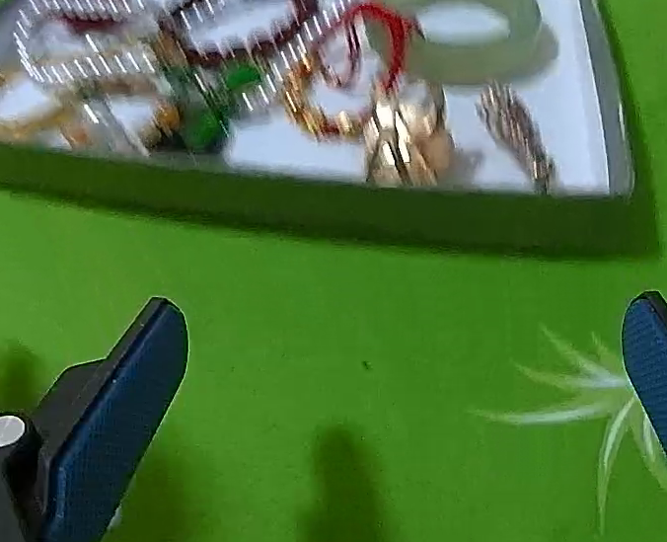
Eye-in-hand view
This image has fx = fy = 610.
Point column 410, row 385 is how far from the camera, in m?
about 0.167 m
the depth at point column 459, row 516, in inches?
about 5.7 in
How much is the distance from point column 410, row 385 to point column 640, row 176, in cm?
about 11.6 cm
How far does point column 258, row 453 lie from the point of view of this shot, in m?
about 0.160 m
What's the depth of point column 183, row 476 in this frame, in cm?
about 15.7 cm
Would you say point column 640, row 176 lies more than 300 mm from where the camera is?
no
